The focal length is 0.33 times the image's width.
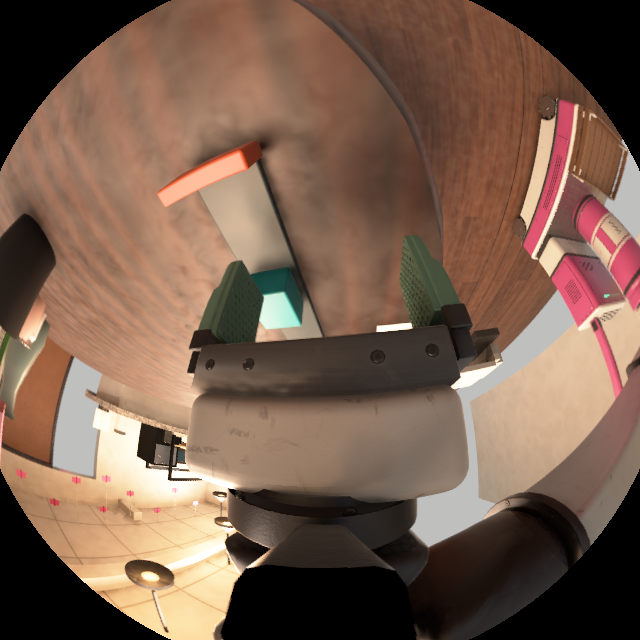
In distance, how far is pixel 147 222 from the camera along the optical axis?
132 millimetres

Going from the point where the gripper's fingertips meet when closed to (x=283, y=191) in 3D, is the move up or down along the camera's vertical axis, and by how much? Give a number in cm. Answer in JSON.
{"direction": "up", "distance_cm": 5.7}

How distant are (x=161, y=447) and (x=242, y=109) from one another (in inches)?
118.12

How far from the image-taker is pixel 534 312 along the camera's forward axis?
4.715ft

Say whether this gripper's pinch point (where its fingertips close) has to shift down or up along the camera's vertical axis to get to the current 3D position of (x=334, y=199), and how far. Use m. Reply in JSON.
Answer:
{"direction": "up", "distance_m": 0.053}

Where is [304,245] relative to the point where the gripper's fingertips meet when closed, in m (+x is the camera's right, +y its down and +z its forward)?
(-0.015, -0.030, 0.040)

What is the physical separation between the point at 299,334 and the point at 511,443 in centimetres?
604.9

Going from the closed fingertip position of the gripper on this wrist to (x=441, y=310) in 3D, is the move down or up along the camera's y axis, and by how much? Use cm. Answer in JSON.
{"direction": "down", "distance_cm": 2.8}

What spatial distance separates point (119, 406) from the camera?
51.18 inches

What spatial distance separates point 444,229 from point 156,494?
6989mm

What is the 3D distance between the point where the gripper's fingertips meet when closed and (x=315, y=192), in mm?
56

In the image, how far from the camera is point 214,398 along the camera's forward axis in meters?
0.065

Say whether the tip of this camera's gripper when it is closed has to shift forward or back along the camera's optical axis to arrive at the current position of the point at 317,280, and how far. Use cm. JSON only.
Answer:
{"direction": "forward", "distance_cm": 7.4}

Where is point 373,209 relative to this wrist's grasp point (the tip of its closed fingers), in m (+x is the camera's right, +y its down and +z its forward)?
(0.036, -0.049, 0.010)

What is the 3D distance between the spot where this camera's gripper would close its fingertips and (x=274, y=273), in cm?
6.2

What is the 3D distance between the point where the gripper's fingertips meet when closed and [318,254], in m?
0.054

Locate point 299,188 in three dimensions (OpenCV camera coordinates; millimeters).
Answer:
(-14, -90, 126)

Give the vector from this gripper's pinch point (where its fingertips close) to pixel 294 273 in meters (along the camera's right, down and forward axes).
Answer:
(-0.025, -0.009, 0.056)

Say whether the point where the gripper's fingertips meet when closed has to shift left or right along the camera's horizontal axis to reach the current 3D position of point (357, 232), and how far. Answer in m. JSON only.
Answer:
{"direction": "right", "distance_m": 0.027}

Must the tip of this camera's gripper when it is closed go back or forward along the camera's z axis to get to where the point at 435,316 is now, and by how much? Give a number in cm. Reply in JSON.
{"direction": "back", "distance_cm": 5.0}
